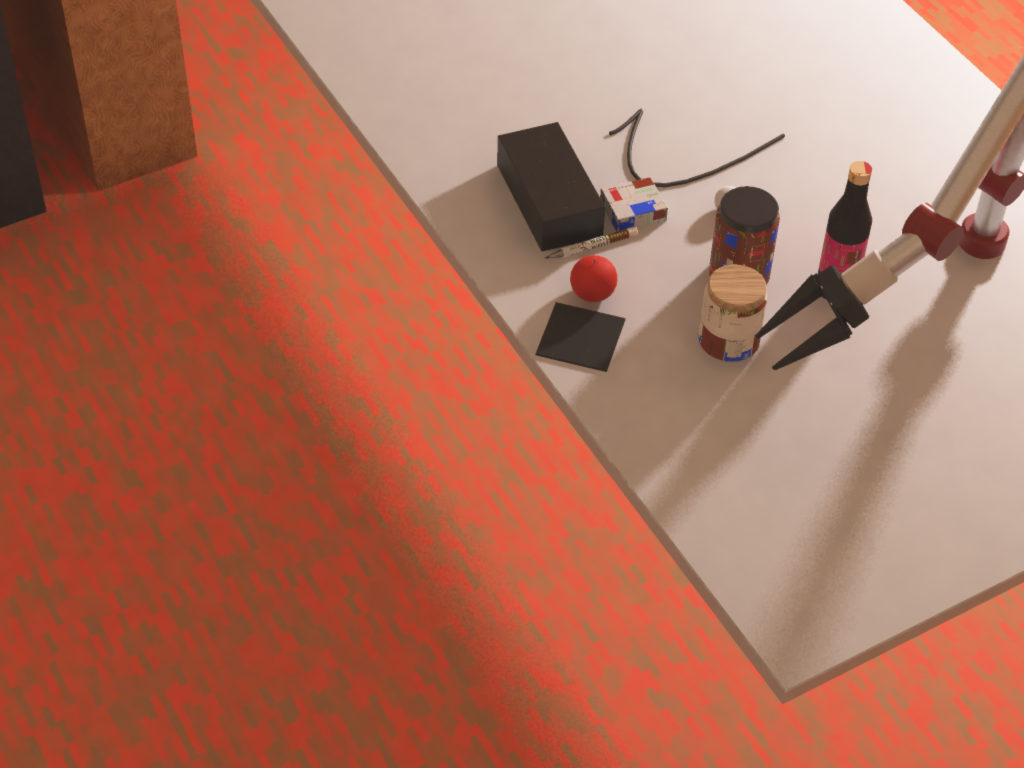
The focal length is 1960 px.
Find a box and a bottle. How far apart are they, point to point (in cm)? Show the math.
Box: pixel (634, 204), depth ~ 287.4 cm
Bottle: pixel (849, 222), depth ~ 267.9 cm
Gap across the image ~ 28.5 cm
Depth gap = 287.4 - 267.9 = 19.5 cm
Distance = sqrt(gap across the image**2 + depth gap**2) = sqrt(28.5**2 + 19.5**2) = 34.5 cm
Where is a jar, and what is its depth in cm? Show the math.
Pixel: (732, 313)
Opposite edges: (726, 360), (740, 265)
Apparent size = sqrt((740 - 726)**2 + (360 - 265)**2) = 96 px
Physical size ~ 13.2 cm
Distance from the camera = focal length * physical size / apparent size = 1960 * 13.2 / 96 = 269.5 cm
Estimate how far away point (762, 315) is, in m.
2.664
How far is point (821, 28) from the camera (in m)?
3.192
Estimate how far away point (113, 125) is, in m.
4.038
